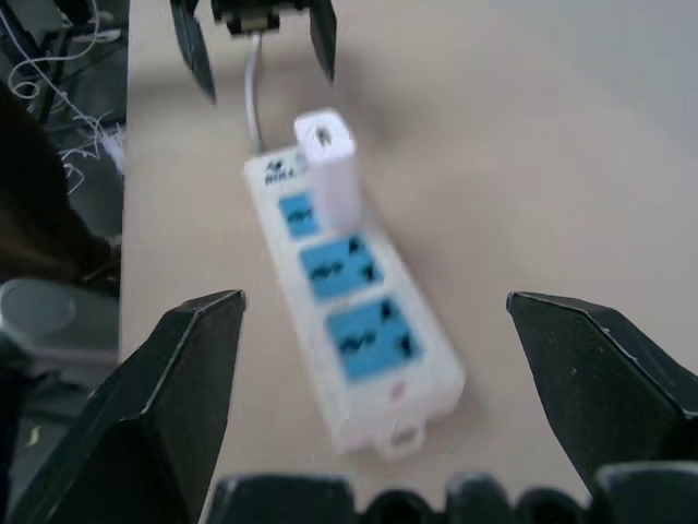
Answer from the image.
The spot at (x=192, y=496) sits 3 inches from the camera.
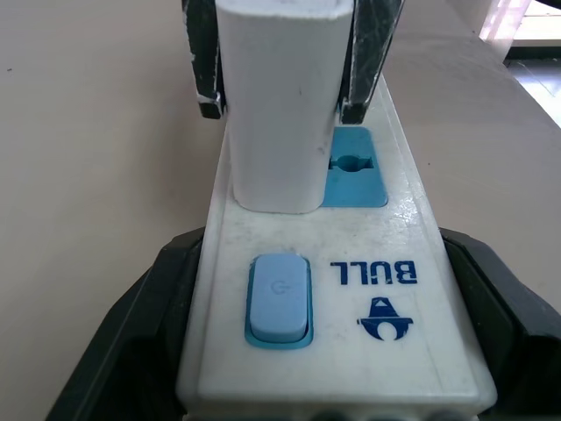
The spot at (x=161, y=275) sits 3 inches from the camera.
